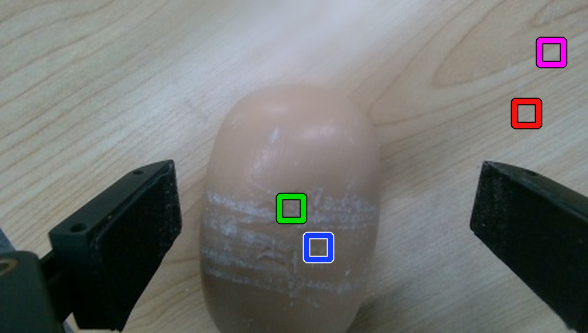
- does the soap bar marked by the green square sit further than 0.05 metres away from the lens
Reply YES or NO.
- YES
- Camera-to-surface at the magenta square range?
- About 0.107 metres from the camera.
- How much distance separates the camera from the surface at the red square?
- 0.110 metres.
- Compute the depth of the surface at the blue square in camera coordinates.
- 0.089 metres or so.
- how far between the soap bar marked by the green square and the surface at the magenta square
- Looks like 0.111 metres.
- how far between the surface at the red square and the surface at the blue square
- My estimate is 0.092 metres.
